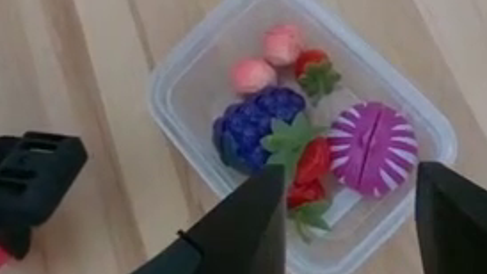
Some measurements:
Measure the straight-line distance from the pink-and-white striped fruit at (372,139) to the container at (194,61).
A: 18.1 centimetres B: 12.5 centimetres
B
What's the pink-and-white striped fruit at (372,139)'s width?
A: 5.1 centimetres B: 1.6 centimetres C: 2.8 centimetres
A
